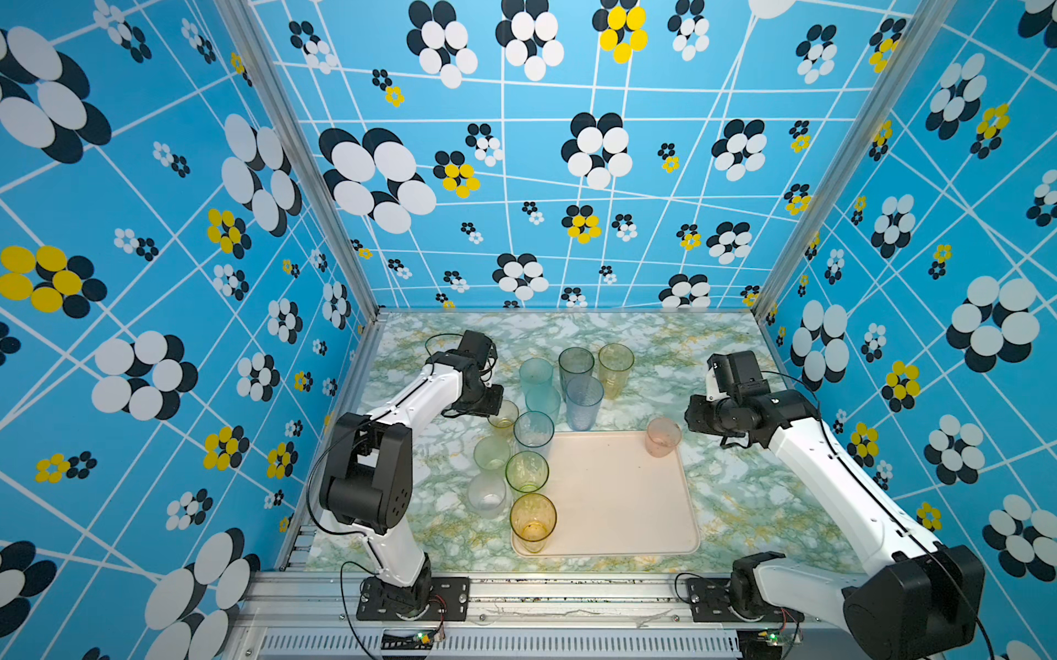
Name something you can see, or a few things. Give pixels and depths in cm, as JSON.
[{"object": "short green cup", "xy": [491, 452], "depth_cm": 95.5}, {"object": "short clear dimpled cup", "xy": [488, 496], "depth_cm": 87.4}, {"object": "short pink dimpled cup", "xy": [662, 436], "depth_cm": 94.4}, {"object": "aluminium base rail", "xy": [510, 617], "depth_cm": 73.9}, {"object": "grey tall glass", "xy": [571, 362], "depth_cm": 96.2}, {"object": "blue tall dimpled cup", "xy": [583, 397], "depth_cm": 95.5}]
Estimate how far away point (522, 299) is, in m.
1.254
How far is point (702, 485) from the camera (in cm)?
89.3
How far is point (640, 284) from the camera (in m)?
1.202
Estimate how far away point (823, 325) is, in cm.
100.2
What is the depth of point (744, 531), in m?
0.833
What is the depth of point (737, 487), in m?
0.887
